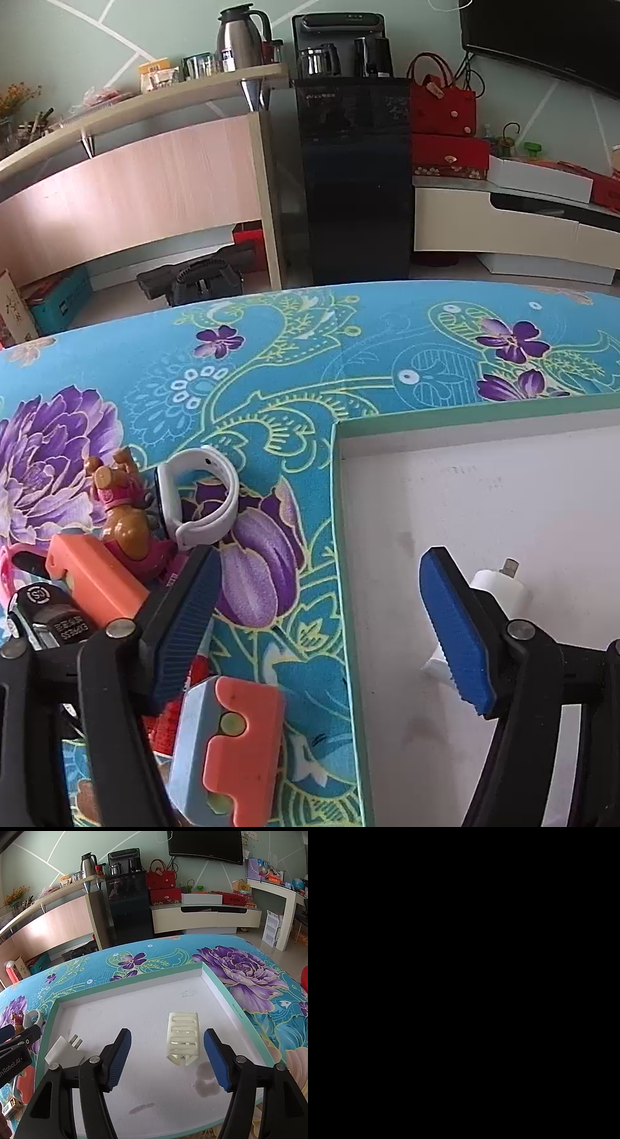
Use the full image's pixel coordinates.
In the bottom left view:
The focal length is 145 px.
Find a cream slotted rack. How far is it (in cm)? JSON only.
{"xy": [183, 1036], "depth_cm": 13.3}
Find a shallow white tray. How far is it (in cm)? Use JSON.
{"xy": [129, 997], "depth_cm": 24.3}
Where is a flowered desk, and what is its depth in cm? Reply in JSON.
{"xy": [250, 973], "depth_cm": 26.2}
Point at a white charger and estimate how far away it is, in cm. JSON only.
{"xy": [63, 1051], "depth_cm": 13.2}
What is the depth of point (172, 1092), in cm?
13.2
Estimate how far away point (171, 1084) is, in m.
0.139
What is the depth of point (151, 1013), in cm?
21.5
